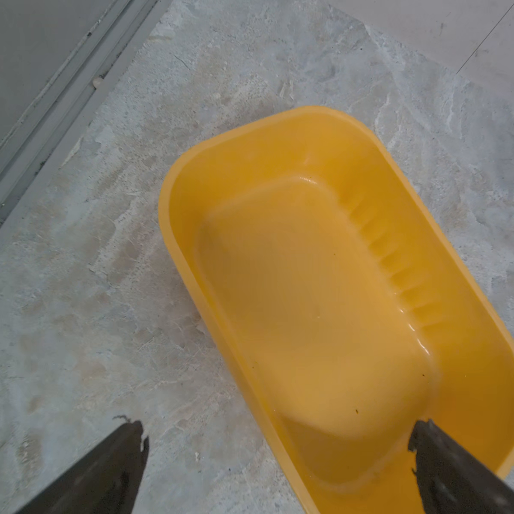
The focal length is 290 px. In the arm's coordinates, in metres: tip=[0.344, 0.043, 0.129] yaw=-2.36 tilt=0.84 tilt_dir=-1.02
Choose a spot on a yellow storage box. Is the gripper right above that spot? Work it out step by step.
Yellow storage box: at (325, 276)
Where the gripper would land: (240, 403)
Gap right in the image ≈ 0.065 m
Gap up in the image ≈ 0.089 m
Image right, in the arm's axes = (cos(yaw), sin(yaw)) = (cos(-2.36), sin(-2.36)) = (-0.710, -0.704)
Image up, in the arm's axes = (-sin(yaw), cos(yaw)) = (0.704, -0.710)
Move = gap right × image right + gap up × image up = 0.065 × (-0.710, -0.704) + 0.089 × (0.704, -0.710) = (0.017, -0.109) m
Target = tip + move = (0.344, 0.043) + (0.017, -0.109) = (0.361, -0.066) m
Distance to move = √(0.017² + (-0.109)²) = 0.110 m
Lined up (within 0.02 m)? 0.110 ≥ 0.02, so no
